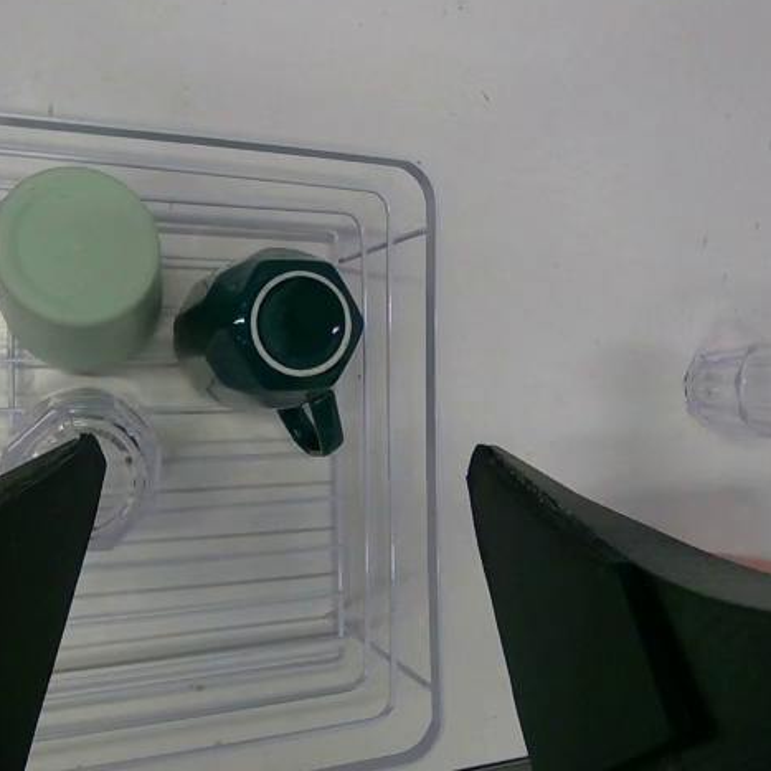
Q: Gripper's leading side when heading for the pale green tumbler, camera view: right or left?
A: left
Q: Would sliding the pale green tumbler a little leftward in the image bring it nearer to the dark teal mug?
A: no
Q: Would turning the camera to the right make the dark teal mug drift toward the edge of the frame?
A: yes
